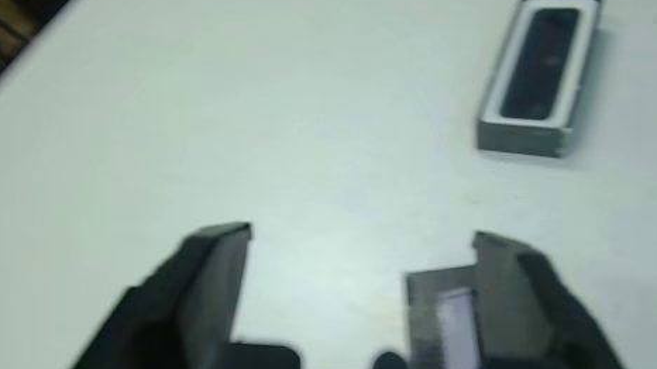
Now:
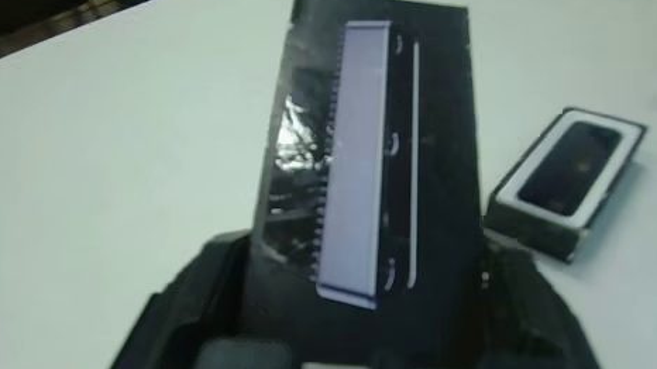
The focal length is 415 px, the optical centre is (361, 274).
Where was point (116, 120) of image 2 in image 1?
[107, 152]
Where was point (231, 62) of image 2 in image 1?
[180, 50]
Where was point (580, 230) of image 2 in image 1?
[562, 128]
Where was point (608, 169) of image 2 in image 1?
[575, 56]
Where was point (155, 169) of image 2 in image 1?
[169, 190]
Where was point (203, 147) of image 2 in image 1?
[199, 152]
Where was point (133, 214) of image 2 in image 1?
[172, 239]
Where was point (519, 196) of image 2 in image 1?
[502, 112]
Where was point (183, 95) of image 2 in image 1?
[154, 103]
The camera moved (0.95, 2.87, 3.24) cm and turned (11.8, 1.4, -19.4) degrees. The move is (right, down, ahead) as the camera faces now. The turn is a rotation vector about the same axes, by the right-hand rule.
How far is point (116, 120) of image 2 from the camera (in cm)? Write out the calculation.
Match in image 1: (107, 152)
Lens distortion: small
Without the rotation = (107, 152) rotated by (-11.8, -1.4, 19.4) degrees = (147, 164)
Disparity in y = 164 - 120 = 44 px
Pixels from centre = 164 - 274 = -110 px
Depth = (focal length · move down - pixels from centre · move ahead) / disparity = (415 · 2.87 - (-110) · 3.24) / 44 = (1191.05 - (-356.4)) / 44 = 1547.45 / 44 = 35.2 cm
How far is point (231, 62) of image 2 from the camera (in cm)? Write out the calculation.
Match in image 1: (180, 50)
Lens distortion: small
Without the rotation = (180, 50) rotated by (-11.8, -1.4, 19.4) degrees = (250, 105)
Disparity in y = 105 - 62 = 43 px
Pixels from centre = 105 - 274 = -169 px
Depth = (focal length · move down - pixels from centre · move ahead) / disparity = (415 · 2.87 - (-169) · 3.24) / 43 = (1191.05 - (-547.56)) / 43 = 1738.61 / 43 = 40.4 cm
